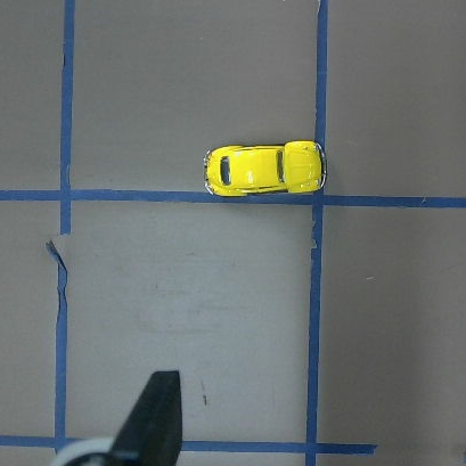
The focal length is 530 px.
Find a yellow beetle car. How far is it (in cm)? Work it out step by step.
Position in the image: (239, 170)
Opposite edges: (205, 172), (325, 165)
Size in pixels = sqrt((325 - 205)^2 + (172 - 165)^2) = 120 px
True size: about 11.0 cm
Distance from the camera = focal length * true size / size in pixels = 530 * 11.0 / 120 = 48.6 cm
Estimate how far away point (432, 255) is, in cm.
50.8
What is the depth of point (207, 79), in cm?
50.4
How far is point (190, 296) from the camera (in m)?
0.506
